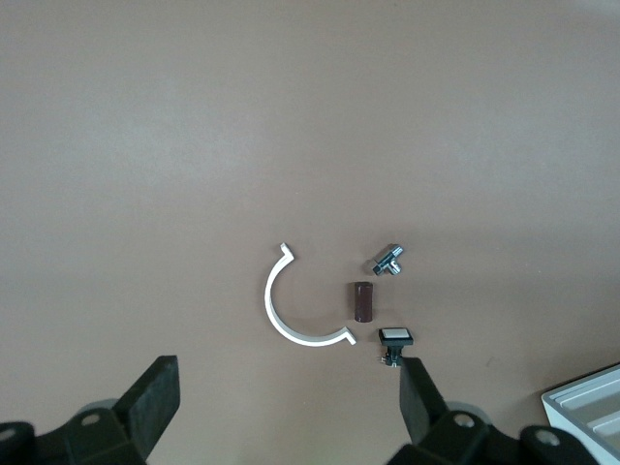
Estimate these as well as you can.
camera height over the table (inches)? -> ~23.6 inches
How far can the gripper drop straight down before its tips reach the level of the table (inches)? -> ~17.5 inches
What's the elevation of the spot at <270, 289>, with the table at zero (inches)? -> ~0.6 inches
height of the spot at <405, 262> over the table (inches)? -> ~0.0 inches
